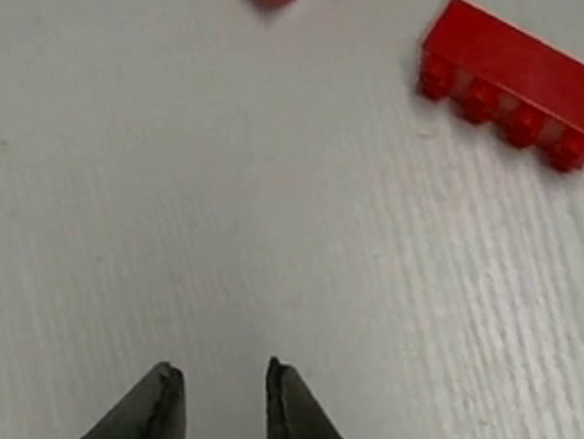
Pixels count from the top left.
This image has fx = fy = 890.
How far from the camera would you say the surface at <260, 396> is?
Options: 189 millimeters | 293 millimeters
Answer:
293 millimeters
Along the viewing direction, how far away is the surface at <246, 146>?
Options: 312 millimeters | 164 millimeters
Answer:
312 millimeters
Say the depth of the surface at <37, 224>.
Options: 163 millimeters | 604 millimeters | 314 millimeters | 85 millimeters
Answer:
314 millimeters
